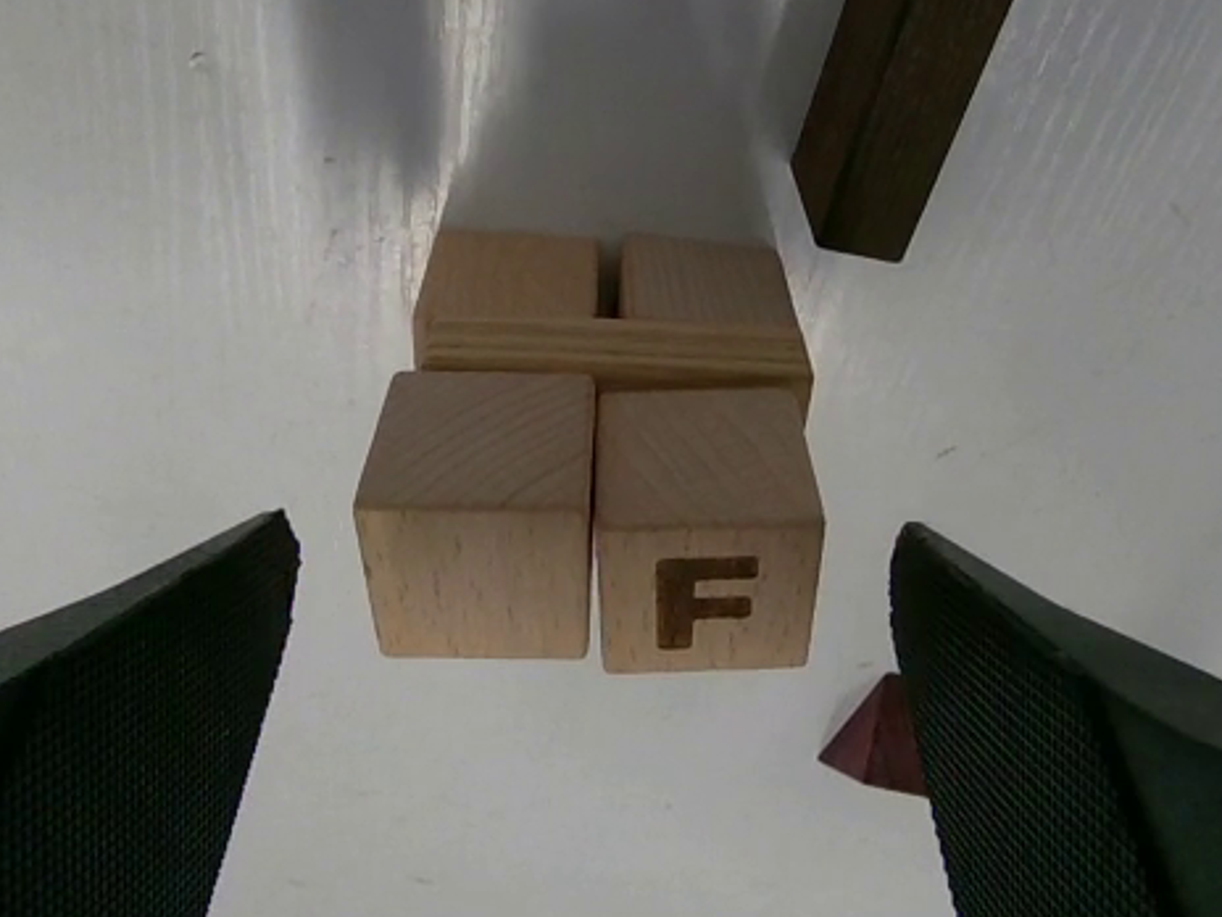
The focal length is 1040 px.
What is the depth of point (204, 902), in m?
0.119
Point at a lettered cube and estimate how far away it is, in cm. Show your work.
Location: (704, 567)
Edge pixels: (705, 390), (714, 667)
Size in pixels = sqrt((714 - 705)^2 + (667 - 390)^2) = 277 px
Actual size: about 4.0 cm
Distance from the camera = focal length * actual size / size in pixels = 1040 * 4.0 / 277 = 15.0 cm
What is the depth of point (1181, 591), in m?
0.252
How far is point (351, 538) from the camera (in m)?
0.237
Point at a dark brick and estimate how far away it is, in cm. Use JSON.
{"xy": [923, 25], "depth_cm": 13.8}
